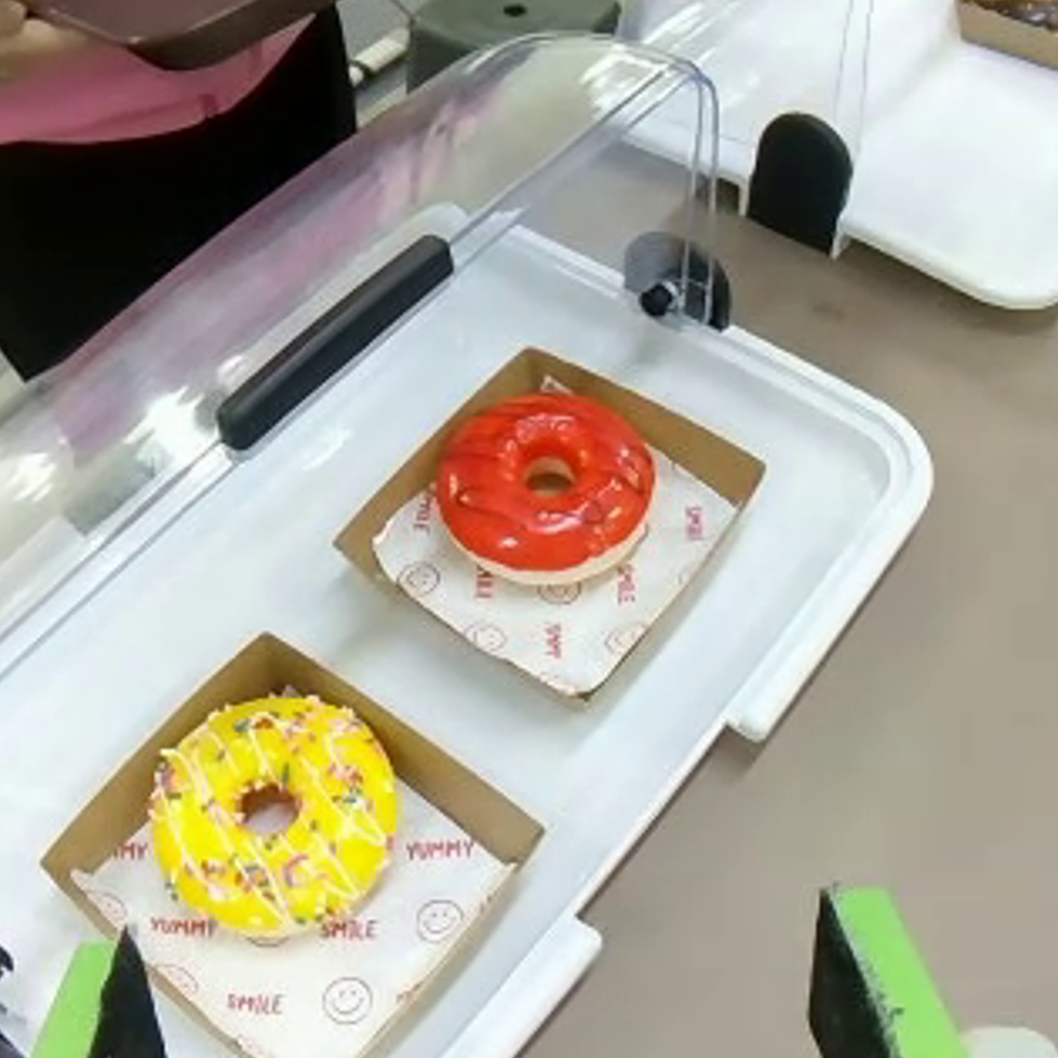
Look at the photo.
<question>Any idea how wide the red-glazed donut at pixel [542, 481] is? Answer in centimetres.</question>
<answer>9.0 cm</answer>
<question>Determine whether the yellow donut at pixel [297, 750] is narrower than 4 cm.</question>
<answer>no</answer>
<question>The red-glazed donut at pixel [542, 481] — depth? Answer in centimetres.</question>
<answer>51.8 cm</answer>
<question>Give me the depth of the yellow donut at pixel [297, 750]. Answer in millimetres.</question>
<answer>444 mm</answer>
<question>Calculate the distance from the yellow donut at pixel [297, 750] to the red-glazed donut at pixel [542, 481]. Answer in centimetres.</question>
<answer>16.0 cm</answer>
